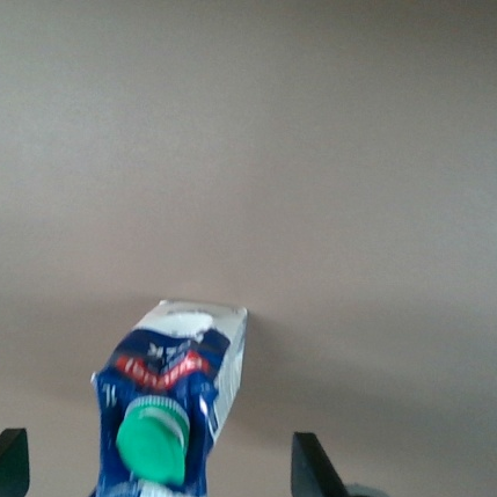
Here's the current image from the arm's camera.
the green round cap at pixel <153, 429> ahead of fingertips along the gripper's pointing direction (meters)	0.024
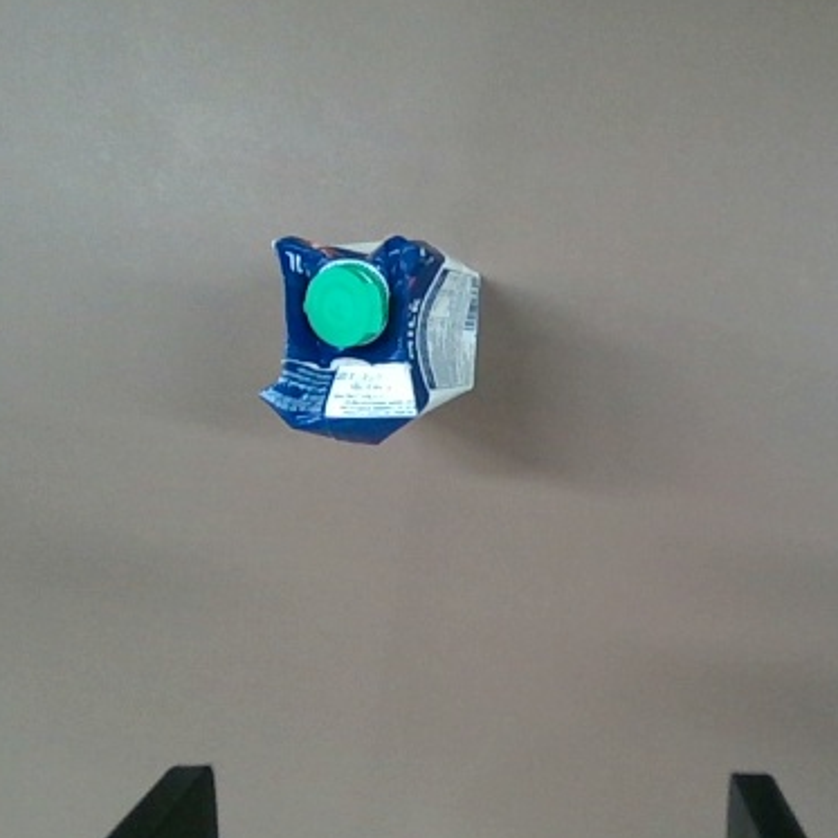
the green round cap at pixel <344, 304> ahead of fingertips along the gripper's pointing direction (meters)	0.184
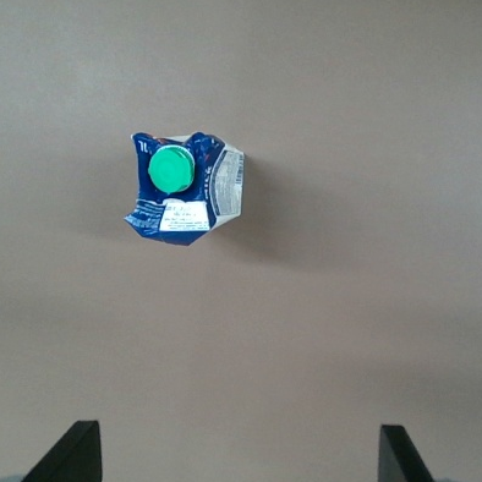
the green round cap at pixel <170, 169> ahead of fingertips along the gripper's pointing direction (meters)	0.185
